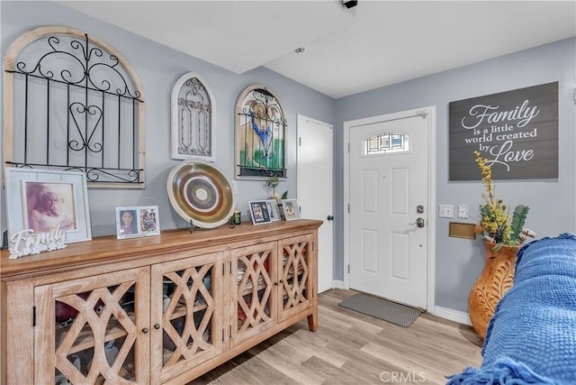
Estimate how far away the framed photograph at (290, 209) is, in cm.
256.6
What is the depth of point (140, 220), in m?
1.614
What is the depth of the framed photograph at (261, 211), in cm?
231.6
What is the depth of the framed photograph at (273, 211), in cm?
246.5
